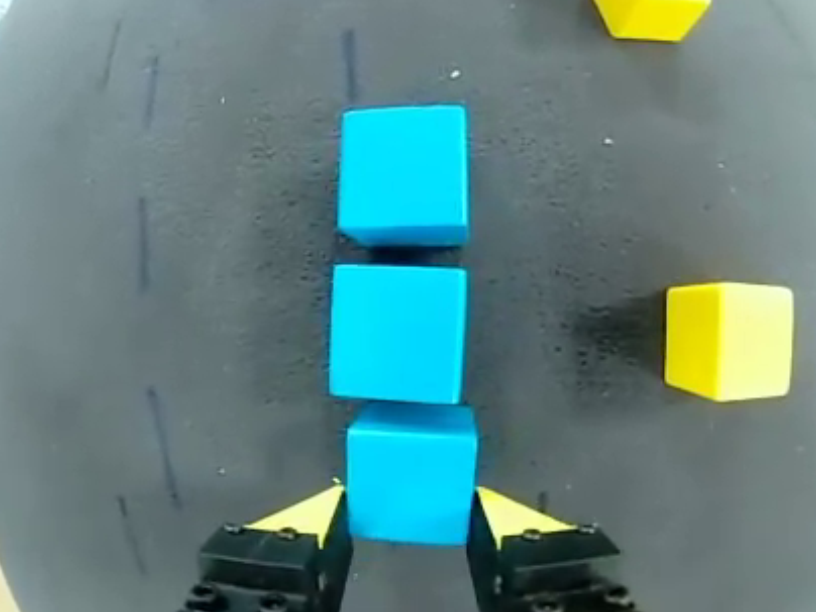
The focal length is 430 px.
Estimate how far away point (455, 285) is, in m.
0.091
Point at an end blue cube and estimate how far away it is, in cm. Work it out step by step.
Pixel: (409, 469)
Edges: (346, 473), (475, 473)
Size in the image = 475 - 346 = 129 px
Physical size ~ 3.0 cm
Distance = focal length * physical size / size in the image = 430 * 3.0 / 129 = 10.0 cm
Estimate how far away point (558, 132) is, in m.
0.115
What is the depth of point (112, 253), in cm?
13.3
